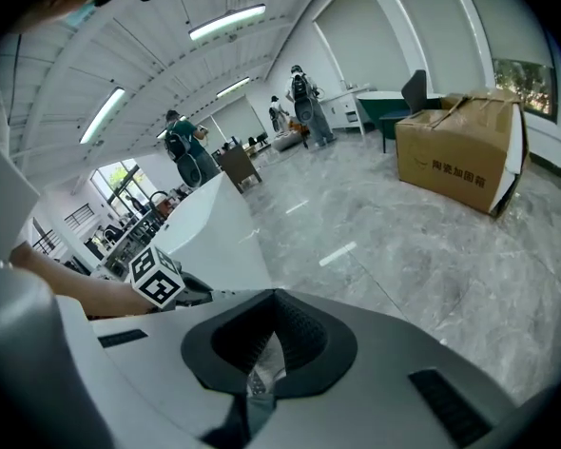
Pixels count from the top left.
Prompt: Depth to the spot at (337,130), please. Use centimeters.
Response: 278 centimeters

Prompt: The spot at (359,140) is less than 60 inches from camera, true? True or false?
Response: false

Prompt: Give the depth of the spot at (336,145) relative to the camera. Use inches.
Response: 89 inches

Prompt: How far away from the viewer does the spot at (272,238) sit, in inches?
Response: 49 inches

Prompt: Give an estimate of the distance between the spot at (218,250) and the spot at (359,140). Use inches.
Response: 102 inches

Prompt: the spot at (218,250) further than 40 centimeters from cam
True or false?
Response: true

